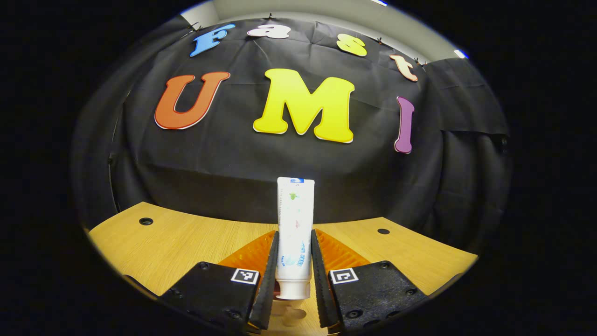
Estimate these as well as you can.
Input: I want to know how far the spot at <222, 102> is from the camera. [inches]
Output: Depth: 16 in.
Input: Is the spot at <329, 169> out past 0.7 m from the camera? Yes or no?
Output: No.
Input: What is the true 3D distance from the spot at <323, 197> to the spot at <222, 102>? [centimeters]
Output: About 52 cm, straight-line.
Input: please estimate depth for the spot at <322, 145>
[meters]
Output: 0.48 m or so.
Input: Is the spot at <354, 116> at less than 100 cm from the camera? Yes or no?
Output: Yes.
